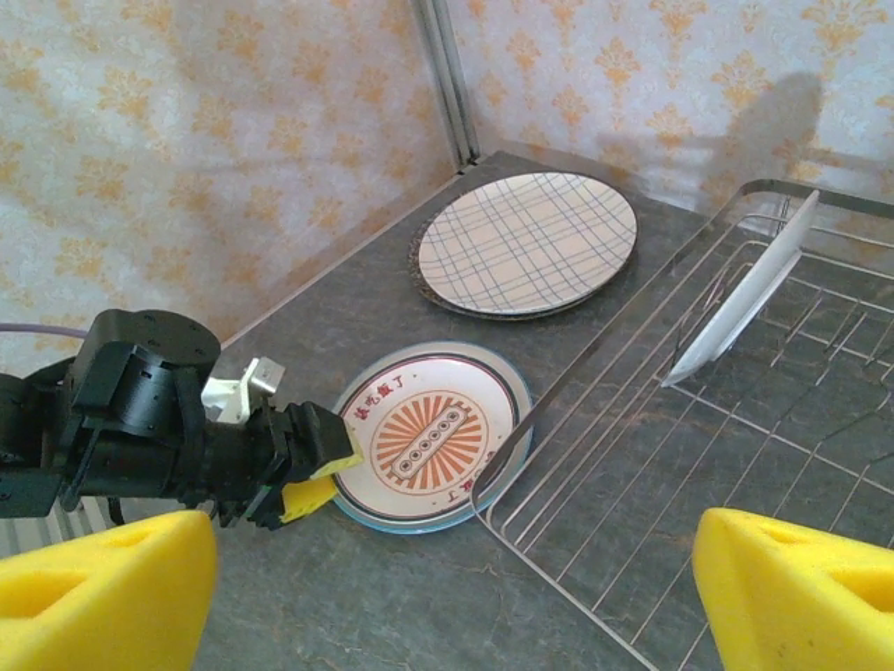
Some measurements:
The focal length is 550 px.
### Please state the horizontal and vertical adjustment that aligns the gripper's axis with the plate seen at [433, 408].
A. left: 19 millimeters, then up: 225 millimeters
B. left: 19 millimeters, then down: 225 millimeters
B.

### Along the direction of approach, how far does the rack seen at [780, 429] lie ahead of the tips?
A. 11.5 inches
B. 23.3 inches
A.

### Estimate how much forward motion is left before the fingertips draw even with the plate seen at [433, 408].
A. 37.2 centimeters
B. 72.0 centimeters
A.

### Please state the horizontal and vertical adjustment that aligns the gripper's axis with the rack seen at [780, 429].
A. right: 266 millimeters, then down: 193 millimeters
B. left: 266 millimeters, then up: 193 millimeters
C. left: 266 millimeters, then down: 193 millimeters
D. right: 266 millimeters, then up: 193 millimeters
A.

